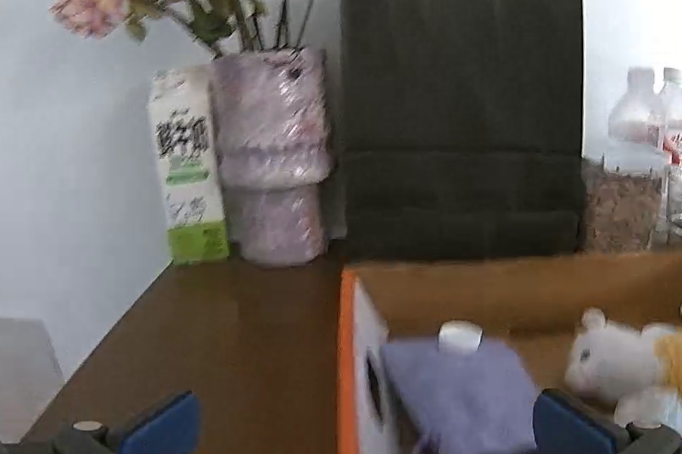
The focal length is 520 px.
**Question:** Is the mottled purple vase at <268, 98> more than 30 centimetres wide, edge to edge?
a. No
b. Yes
**Answer:** a

**Question:** The box at <179, 107> or the purple cloth at <471, 404>, farther from camera?
a. the purple cloth
b. the box
**Answer:** b

**Question:** How far away from the viewer does the mottled purple vase at <268, 98> sit?
a. 112.3 centimetres
b. 247.0 centimetres
c. 23.2 centimetres
d. 51.1 centimetres
**Answer:** d

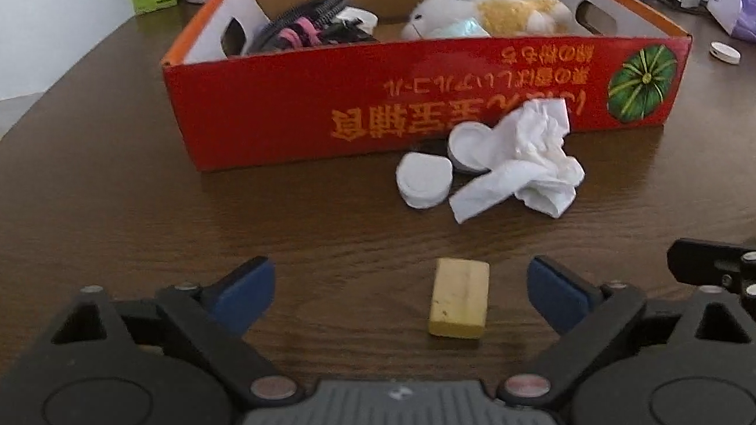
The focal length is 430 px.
**Question:** Is the pale yellow block at <462, 283> more than 1.1 centimetres wide, edge to edge?
a. Yes
b. No
**Answer:** a

**Question:** The pale yellow block at <462, 283> or the red cardboard box at <323, 102>, farther from camera?
a. the red cardboard box
b. the pale yellow block
**Answer:** a

